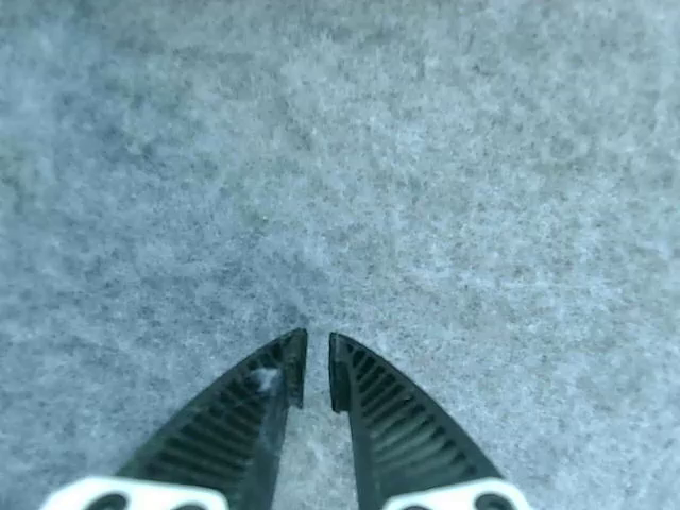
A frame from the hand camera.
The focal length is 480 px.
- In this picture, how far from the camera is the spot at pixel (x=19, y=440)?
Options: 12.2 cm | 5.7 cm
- 12.2 cm
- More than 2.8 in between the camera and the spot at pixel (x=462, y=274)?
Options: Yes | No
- Yes
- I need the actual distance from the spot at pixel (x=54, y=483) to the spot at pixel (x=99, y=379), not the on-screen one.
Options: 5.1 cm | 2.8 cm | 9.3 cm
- 2.8 cm
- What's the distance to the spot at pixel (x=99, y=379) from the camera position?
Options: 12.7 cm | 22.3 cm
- 12.7 cm
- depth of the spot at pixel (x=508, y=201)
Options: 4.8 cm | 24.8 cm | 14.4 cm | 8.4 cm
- 14.4 cm
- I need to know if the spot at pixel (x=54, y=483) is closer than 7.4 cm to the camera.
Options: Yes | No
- No
